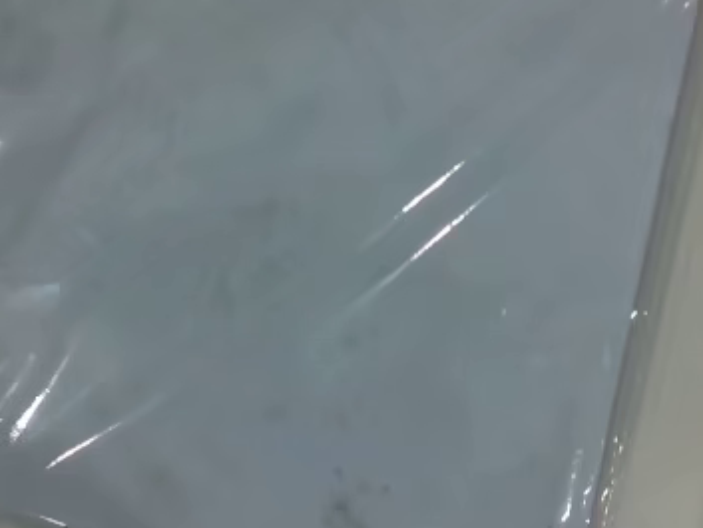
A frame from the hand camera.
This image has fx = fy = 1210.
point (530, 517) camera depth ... 328 mm.
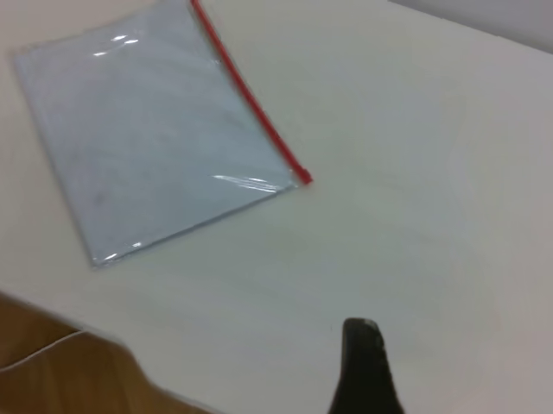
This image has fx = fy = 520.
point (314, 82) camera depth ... 635 mm.
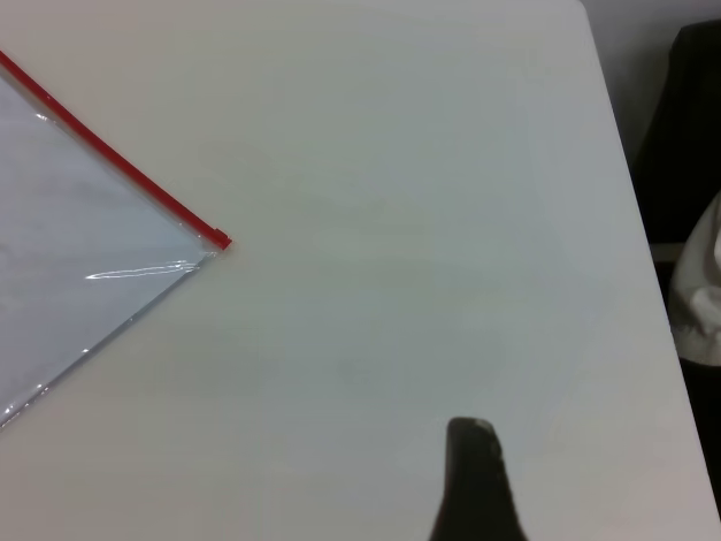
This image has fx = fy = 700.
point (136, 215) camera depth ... 550 mm.
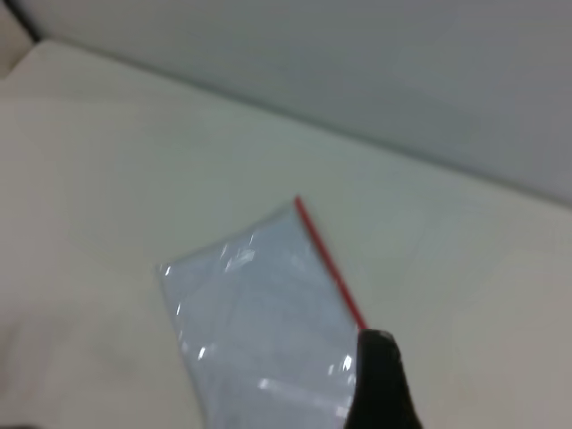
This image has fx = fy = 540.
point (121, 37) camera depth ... 898 mm.
